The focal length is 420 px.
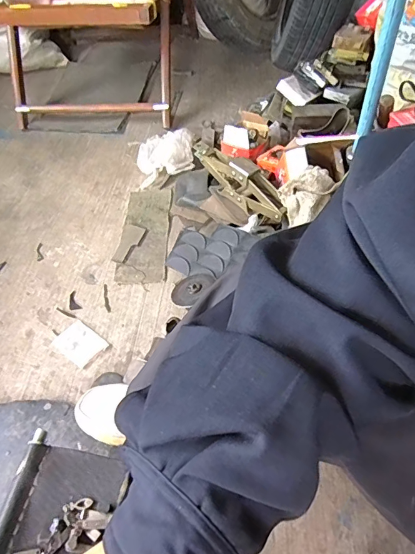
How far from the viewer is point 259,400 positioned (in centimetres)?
20.8

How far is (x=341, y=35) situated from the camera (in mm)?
1122

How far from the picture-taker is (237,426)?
198 mm

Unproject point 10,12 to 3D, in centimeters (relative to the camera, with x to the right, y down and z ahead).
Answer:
(-48.4, -64.8, 103.3)

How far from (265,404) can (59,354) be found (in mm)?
704

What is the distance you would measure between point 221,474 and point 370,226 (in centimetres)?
14.8

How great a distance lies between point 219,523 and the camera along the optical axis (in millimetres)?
199

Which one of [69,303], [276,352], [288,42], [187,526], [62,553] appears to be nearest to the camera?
[187,526]

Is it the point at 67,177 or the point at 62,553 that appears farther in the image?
the point at 67,177

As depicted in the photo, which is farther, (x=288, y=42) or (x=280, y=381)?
(x=288, y=42)

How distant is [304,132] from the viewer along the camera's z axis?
3.638 feet

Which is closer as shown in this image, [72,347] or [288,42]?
[72,347]

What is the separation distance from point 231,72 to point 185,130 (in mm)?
513

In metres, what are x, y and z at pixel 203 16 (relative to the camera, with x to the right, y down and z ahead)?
(-0.014, -0.882, 1.425)

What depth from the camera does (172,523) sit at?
19.6 cm

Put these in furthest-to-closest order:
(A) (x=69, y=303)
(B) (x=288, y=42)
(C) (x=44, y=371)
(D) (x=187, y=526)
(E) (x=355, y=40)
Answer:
1. (B) (x=288, y=42)
2. (E) (x=355, y=40)
3. (A) (x=69, y=303)
4. (C) (x=44, y=371)
5. (D) (x=187, y=526)

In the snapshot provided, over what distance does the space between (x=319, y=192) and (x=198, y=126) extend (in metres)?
0.62

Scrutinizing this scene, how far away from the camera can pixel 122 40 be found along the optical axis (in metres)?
1.55

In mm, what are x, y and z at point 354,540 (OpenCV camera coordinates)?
(213, 382, 610)

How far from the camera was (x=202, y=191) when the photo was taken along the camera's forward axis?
3.531ft

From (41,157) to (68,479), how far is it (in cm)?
98.5

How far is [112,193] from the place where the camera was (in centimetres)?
113.2

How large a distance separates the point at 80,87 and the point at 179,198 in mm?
660
